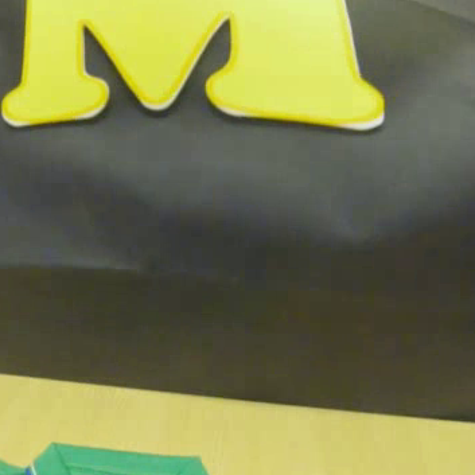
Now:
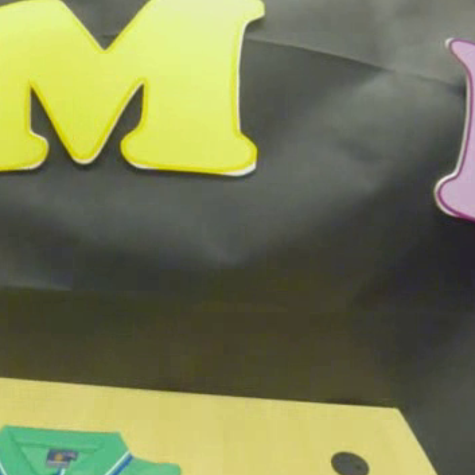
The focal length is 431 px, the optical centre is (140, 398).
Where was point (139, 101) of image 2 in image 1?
[225, 36]
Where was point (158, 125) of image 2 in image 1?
[252, 64]
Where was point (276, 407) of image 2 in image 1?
[388, 425]
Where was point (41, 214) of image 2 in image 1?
[101, 175]
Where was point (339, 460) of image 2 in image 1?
out of view
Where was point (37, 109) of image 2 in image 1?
[92, 49]
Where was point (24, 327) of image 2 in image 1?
[84, 319]
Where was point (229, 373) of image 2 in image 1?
[337, 383]
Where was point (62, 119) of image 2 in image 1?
[126, 57]
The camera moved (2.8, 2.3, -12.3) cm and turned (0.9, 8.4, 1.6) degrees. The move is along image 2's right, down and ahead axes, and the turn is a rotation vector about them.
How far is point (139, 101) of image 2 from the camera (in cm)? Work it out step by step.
Match in image 1: (225, 36)
Lens distortion: too large to triangulate
Depth by eye ≈ 36.5 cm
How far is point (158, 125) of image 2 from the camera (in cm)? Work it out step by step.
Match in image 1: (252, 64)
Lens distortion: too large to triangulate
Depth by eye ≈ 38.1 cm
